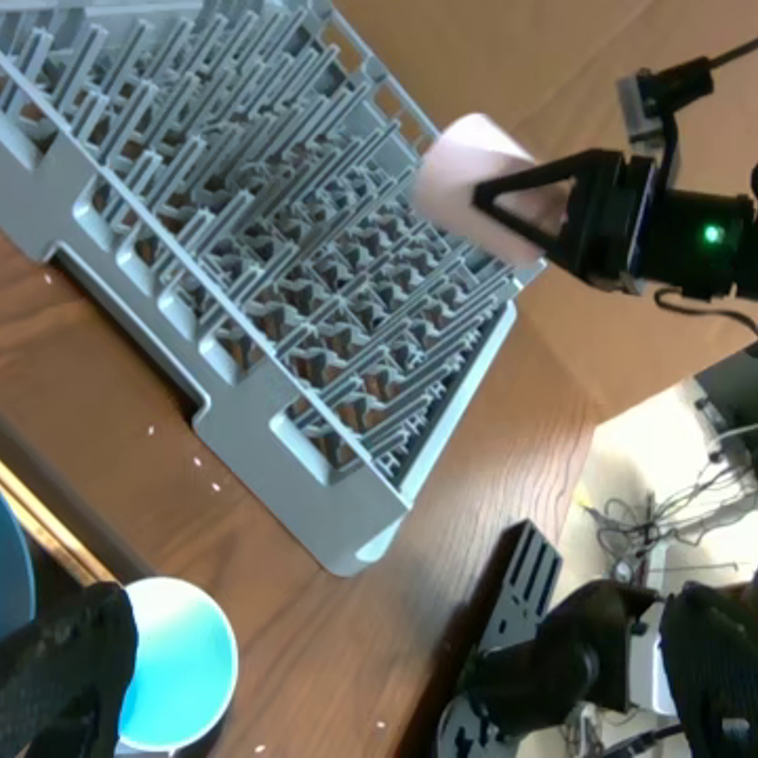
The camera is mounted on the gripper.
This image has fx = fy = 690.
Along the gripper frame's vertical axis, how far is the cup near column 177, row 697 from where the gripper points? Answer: down: 8.8 inches
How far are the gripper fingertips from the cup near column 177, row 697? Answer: 11.8 inches
